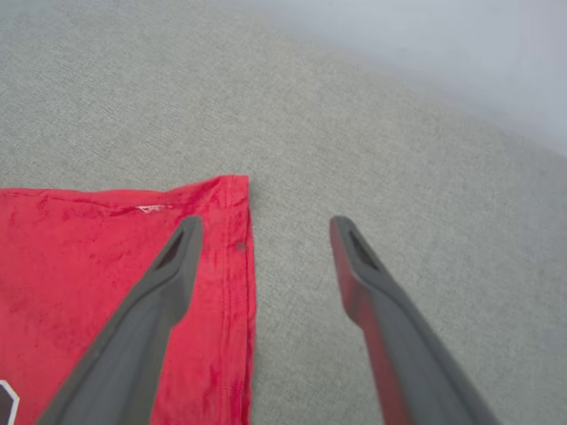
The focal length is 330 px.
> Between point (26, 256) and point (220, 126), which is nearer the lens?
Point (26, 256)
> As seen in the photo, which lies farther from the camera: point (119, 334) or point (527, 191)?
Point (527, 191)
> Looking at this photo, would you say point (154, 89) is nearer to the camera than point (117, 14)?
Yes
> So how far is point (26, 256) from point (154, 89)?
0.182 meters
